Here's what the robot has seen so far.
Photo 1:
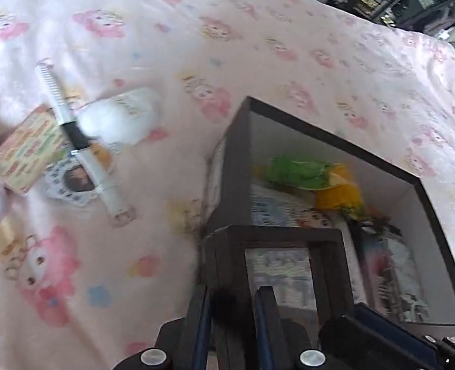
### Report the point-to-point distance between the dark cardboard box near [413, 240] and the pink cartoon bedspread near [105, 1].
I'd say 63.0cm.

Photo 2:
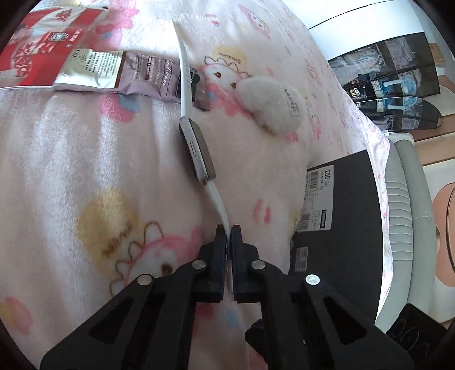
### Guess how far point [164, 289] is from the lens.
Looks like 6.2cm.

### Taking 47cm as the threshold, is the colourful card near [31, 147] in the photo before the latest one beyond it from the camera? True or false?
False

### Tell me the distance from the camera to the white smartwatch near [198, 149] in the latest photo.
It's roughly 10.7cm from the lens.

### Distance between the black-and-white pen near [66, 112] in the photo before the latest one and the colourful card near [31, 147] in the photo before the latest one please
Roughly 6.1cm in a straight line.

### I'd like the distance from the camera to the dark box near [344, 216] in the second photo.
Roughly 16.3cm.

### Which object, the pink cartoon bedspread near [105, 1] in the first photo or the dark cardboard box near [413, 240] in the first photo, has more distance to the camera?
It would be the pink cartoon bedspread.

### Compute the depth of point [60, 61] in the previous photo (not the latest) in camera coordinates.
Its depth is about 36.3cm.

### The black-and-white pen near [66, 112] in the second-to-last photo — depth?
Looks like 32.8cm.

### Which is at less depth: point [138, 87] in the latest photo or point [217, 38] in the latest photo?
It's point [138, 87] in the latest photo.

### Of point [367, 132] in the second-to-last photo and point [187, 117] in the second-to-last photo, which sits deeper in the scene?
That would be point [367, 132] in the second-to-last photo.

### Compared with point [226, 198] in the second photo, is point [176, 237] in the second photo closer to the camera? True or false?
True

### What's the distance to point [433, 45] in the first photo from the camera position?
Maybe 109.4cm.

